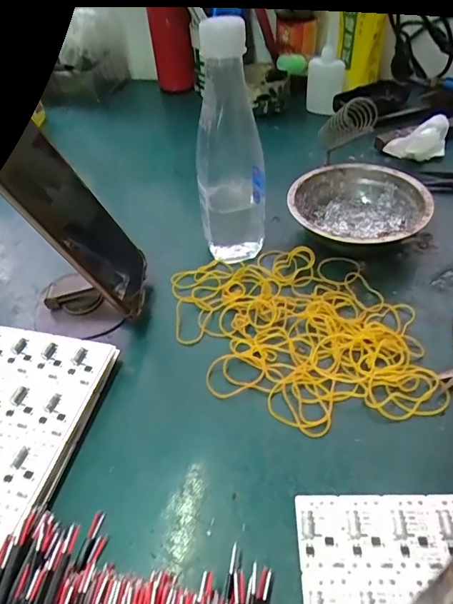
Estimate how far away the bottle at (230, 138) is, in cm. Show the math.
Edges: (230, 15), (230, 263)
Real span: about 20.7 cm
Span in the image = 263 - 15 = 248 px
Focal length: about 440 px
Distance from the camera = focal length * real span / span in the image = 440 * 20.7 / 248 = 36.7 cm
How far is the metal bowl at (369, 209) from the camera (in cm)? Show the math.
Edges: (287, 205), (434, 205)
Real span: about 14.2 cm
Span in the image = 434 - 287 = 147 px
Distance from the camera = focal length * real span / span in the image = 440 * 14.2 / 147 = 42.5 cm
